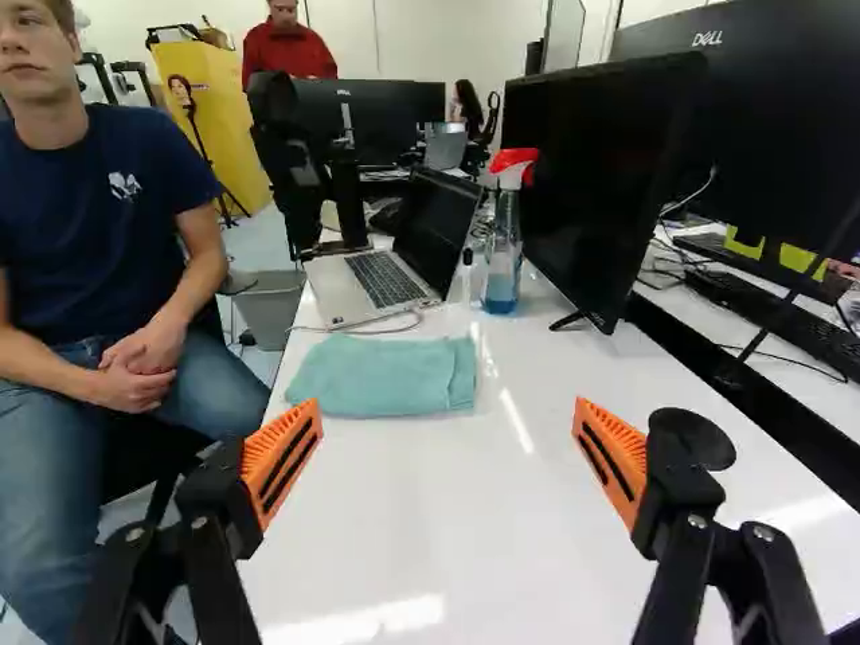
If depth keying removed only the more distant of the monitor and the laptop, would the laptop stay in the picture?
No.

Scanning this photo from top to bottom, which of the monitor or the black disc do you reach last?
The black disc.

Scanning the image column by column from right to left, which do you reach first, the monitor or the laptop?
The monitor.

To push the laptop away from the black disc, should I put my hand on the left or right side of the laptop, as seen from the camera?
Right.

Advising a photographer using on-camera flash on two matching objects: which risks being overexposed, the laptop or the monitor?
The monitor.

